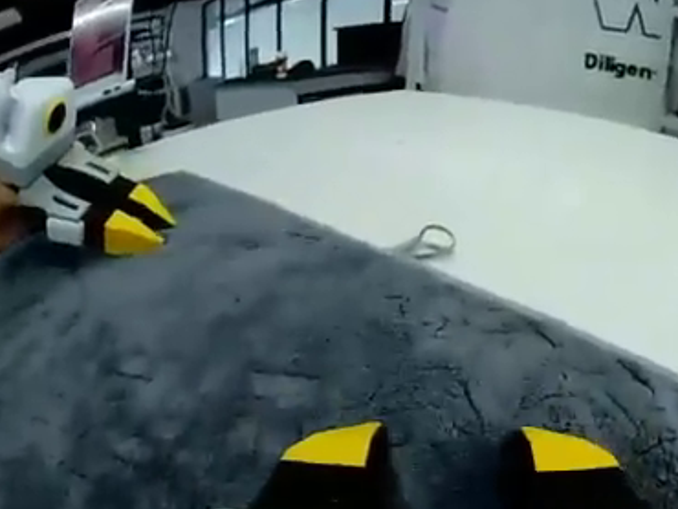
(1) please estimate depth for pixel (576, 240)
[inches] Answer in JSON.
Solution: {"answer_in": 8.9}
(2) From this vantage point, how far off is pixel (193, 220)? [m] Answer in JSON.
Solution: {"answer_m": 0.306}
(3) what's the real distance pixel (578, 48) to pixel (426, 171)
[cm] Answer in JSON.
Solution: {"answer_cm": 237.6}
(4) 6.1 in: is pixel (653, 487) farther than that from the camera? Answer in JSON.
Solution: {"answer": false}
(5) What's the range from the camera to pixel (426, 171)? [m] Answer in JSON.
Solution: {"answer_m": 0.374}
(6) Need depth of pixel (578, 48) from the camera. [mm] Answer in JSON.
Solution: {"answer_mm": 1864}
